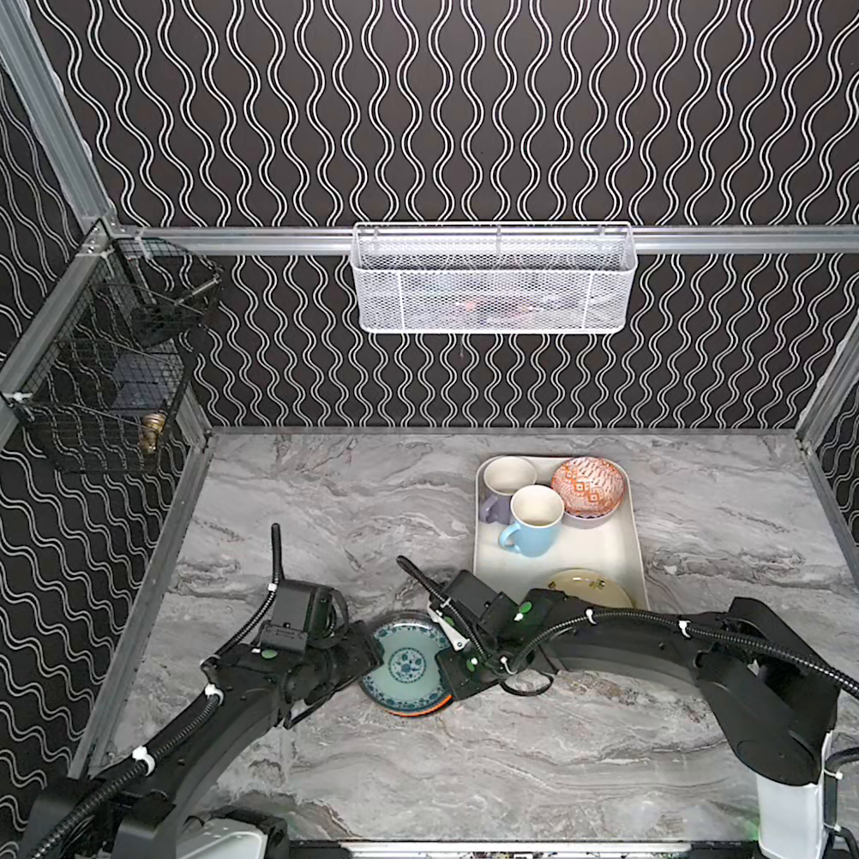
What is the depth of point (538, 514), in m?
1.037
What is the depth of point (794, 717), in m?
0.503
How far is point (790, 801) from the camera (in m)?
0.564
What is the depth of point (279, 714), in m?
0.625
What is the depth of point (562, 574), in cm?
98.7
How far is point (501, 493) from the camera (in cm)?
102.3
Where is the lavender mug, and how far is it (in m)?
(504, 477), 1.078 m
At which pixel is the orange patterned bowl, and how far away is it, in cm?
(587, 486), 108.6 cm
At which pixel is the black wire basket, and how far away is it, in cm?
(99, 390), 94.8 cm
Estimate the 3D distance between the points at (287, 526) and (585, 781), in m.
0.627
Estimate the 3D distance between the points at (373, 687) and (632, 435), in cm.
68.8
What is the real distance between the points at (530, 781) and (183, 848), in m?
0.437
